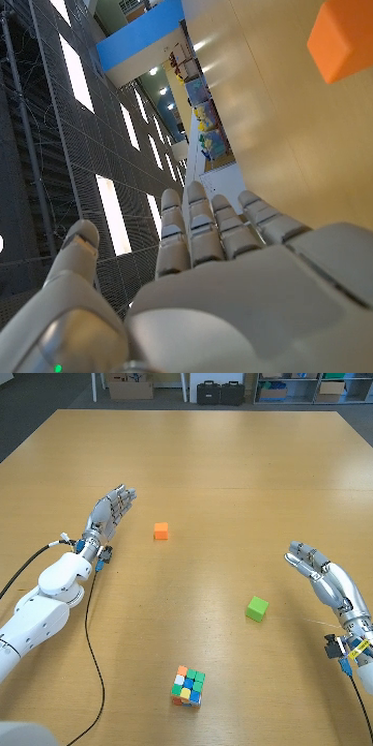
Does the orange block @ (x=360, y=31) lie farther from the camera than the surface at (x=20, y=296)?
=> no
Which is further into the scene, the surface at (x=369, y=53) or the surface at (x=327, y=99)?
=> Of the surface at (x=369, y=53) and the surface at (x=327, y=99), the more remote from the camera is the surface at (x=327, y=99).
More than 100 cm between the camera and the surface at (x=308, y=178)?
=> no
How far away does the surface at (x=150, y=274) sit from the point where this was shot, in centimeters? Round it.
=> The distance from the camera to the surface at (x=150, y=274) is 406 cm.
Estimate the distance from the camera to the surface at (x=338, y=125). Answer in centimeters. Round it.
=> The surface at (x=338, y=125) is at a depth of 32 cm.
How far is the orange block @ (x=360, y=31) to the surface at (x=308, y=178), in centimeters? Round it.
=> The estimated distance from the surface at (x=308, y=178) to the orange block @ (x=360, y=31) is 29 cm.
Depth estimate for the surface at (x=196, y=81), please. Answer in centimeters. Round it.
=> The distance from the camera to the surface at (x=196, y=81) is 552 cm.
